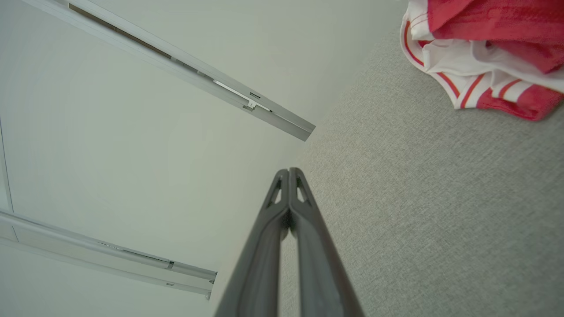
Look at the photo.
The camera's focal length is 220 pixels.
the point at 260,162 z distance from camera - 868mm
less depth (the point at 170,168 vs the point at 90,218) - The point at 170,168
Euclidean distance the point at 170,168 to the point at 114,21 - 514mm
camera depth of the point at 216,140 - 810mm
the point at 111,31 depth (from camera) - 620mm
